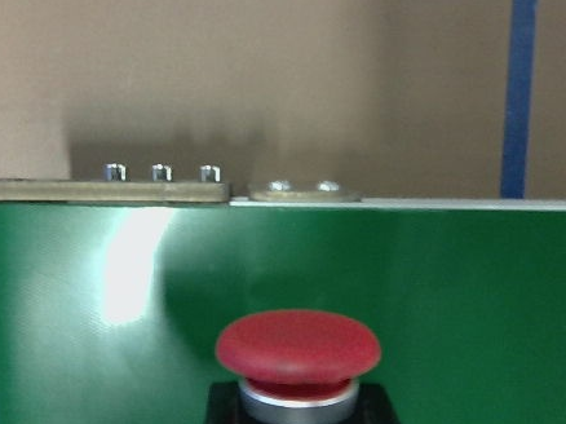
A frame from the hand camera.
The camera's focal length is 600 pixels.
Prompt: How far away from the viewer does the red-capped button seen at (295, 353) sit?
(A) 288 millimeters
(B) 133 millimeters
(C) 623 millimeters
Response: (B)

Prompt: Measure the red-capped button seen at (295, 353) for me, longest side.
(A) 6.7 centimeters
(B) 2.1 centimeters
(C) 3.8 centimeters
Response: (C)

